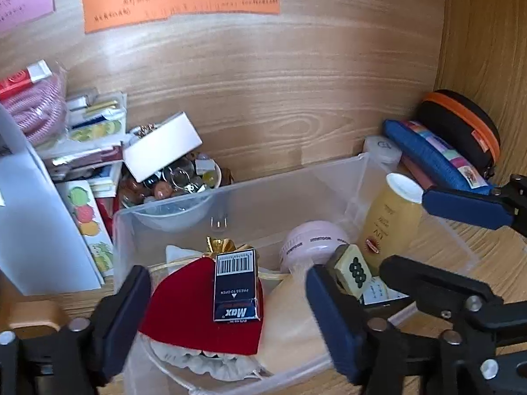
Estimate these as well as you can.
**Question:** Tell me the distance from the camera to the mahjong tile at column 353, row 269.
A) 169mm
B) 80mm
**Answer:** A

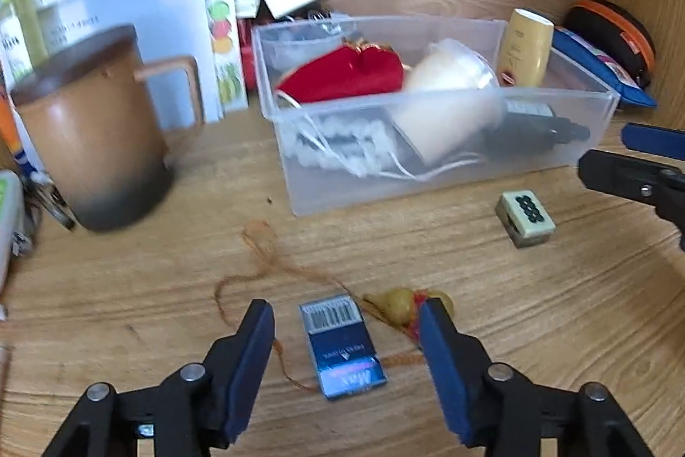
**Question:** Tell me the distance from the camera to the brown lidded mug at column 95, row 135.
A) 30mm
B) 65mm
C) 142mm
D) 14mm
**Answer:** C

